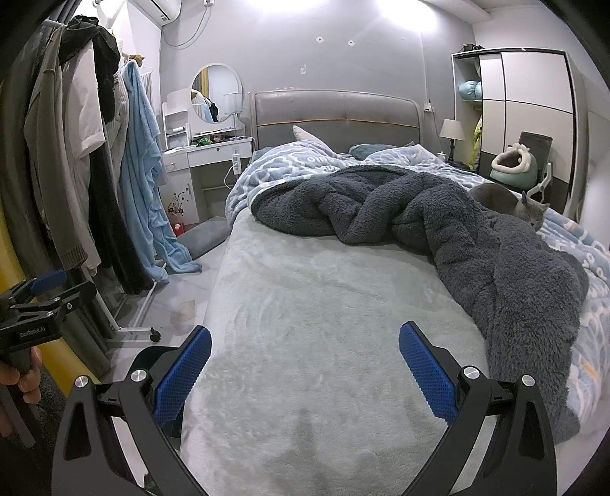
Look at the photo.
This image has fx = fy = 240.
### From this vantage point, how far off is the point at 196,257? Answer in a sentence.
The point at 196,257 sits 1396 millimeters from the camera.

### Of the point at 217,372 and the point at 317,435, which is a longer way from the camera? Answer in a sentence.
In terms of distance to the camera, between the point at 217,372 and the point at 317,435 the larger belongs to the point at 217,372.

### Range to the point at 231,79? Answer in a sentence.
In camera coordinates, the point at 231,79 has a depth of 1462 millimeters.

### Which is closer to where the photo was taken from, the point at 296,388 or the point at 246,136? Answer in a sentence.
Between the point at 296,388 and the point at 246,136, the one more in the foreground is the point at 296,388.

